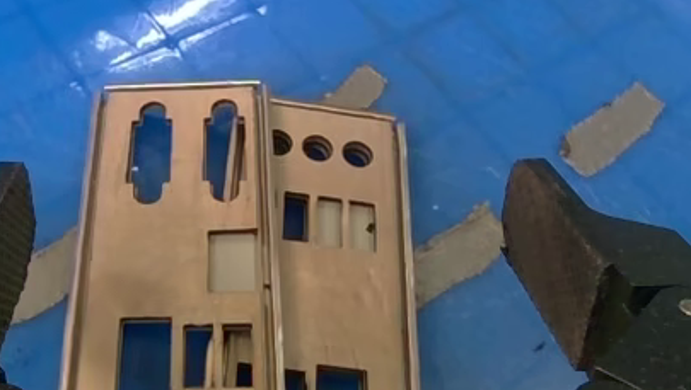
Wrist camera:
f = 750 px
the spot at pixel <471, 74> distance from lens	376 millimetres
depth reading for the spot at pixel <367, 55>	367 millimetres
estimated depth of the spot at pixel <488, 46>	390 millimetres
the spot at pixel <55, 159> observed depth	294 millimetres
